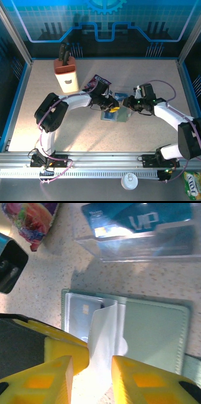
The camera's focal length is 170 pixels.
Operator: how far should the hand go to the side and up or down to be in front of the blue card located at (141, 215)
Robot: You'd go 1.4 inches right and 2.9 inches up.
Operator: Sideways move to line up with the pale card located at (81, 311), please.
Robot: Approximately 0.4 inches left.
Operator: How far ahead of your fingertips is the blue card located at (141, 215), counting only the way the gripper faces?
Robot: Something like 2.8 inches.
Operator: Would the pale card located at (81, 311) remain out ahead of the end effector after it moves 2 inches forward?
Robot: yes
